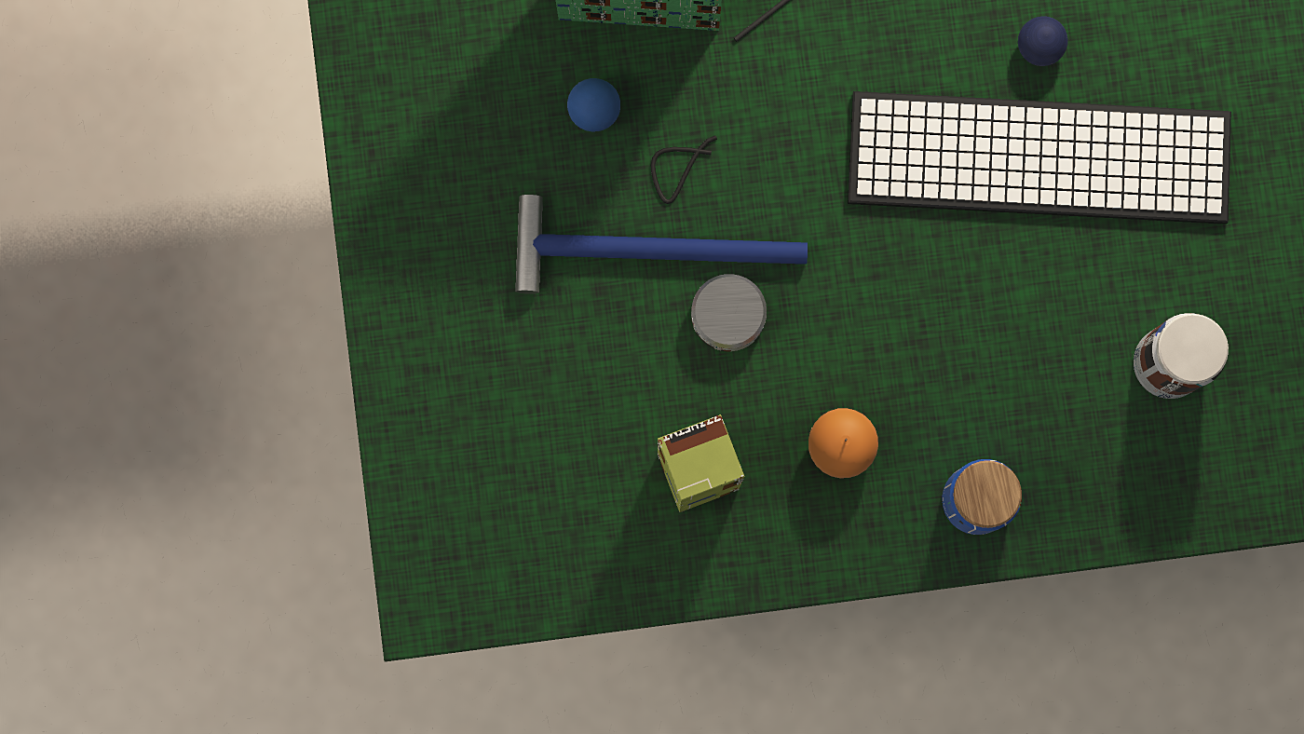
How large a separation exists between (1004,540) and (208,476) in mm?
1207

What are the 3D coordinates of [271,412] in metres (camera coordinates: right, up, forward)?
(-0.531, -0.063, 3.453)

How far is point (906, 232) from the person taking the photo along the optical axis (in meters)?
2.834

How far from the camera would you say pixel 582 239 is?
280.9cm

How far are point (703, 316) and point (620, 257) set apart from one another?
0.390 ft

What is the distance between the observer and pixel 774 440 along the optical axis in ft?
9.204

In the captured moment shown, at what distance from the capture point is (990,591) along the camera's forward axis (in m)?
3.420

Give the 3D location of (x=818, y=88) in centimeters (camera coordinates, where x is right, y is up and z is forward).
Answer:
(19.2, 32.1, 285.5)

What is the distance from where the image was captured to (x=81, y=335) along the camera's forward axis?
11.373 feet

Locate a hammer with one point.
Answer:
(632, 247)

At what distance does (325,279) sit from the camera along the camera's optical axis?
11.402 feet

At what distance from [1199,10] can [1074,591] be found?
0.914 meters

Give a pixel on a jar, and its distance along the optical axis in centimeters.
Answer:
(1180, 356), 268.1 centimeters

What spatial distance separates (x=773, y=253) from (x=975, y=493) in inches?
14.14

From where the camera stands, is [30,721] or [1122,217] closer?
[1122,217]

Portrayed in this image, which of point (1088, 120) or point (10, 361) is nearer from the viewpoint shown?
point (1088, 120)

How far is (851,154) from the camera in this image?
2.832 meters

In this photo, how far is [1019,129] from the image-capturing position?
111.45 inches
